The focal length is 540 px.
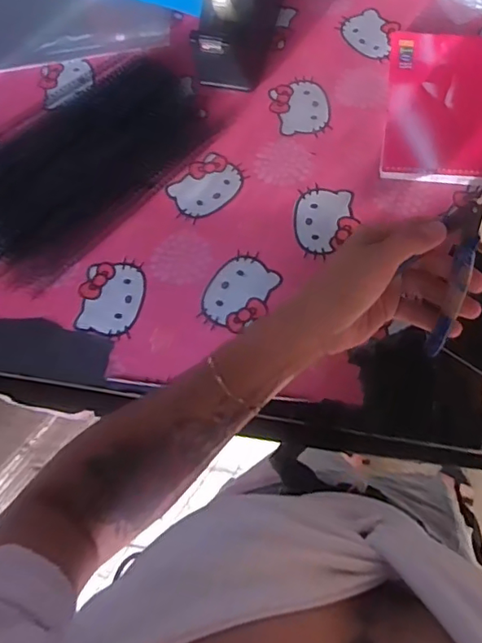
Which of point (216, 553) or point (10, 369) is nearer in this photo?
point (216, 553)

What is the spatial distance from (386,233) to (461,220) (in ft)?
0.208

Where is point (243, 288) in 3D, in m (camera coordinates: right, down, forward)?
(0.008, -0.043, 0.618)

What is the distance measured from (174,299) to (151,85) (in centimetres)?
28.0

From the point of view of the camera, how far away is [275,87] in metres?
0.654

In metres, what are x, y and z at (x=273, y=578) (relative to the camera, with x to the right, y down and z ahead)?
(0.020, 0.116, 0.295)

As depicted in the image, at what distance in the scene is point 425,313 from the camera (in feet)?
1.323

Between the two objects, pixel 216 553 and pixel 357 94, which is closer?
pixel 216 553

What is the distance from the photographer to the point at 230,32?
0.618 metres

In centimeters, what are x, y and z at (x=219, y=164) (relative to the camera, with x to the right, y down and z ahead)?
(-2.5, -19.9, 65.3)

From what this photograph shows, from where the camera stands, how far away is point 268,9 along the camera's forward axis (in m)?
0.645

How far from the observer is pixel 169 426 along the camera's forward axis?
1.357 ft

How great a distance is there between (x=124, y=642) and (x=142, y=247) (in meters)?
0.451

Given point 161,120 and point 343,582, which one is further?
point 161,120

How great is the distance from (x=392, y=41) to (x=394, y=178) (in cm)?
19.2

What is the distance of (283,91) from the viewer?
652 millimetres

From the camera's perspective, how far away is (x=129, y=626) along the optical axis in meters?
0.271

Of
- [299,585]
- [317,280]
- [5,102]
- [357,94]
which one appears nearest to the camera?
[299,585]

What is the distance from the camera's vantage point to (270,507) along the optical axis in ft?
1.097

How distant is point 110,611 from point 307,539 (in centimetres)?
9.5

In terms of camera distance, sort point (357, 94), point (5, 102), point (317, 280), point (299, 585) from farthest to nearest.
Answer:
point (5, 102) > point (357, 94) > point (317, 280) > point (299, 585)

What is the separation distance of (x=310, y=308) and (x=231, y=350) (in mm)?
65

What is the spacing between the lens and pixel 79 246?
0.670 metres
